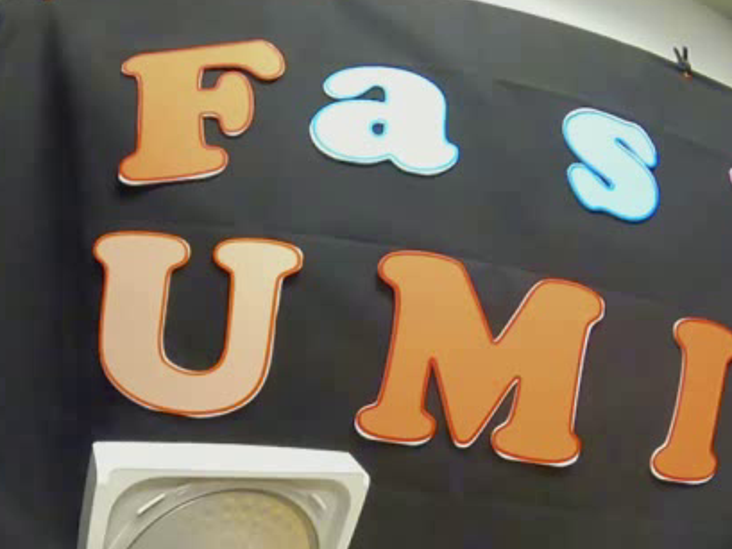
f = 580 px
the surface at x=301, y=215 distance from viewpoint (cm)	86.5
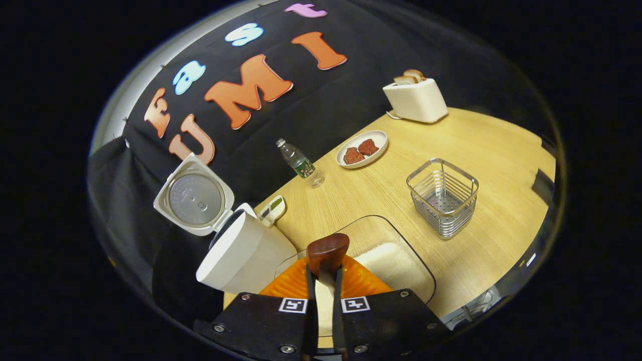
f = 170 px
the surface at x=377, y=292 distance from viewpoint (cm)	7.3
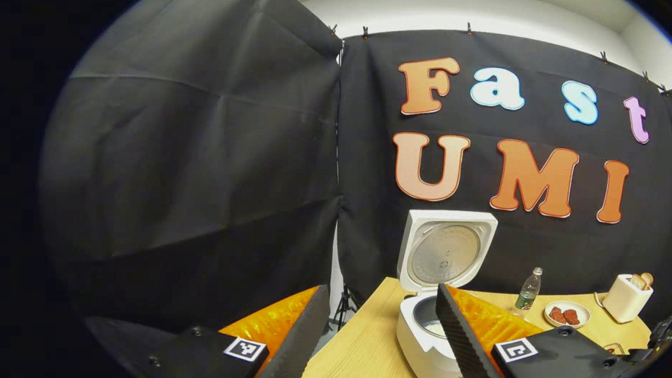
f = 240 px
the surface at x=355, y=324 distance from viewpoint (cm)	56.6
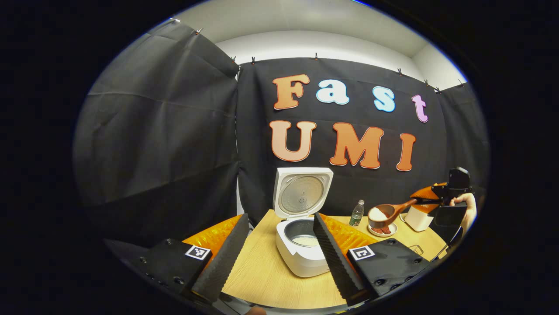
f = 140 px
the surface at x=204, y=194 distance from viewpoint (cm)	70.5
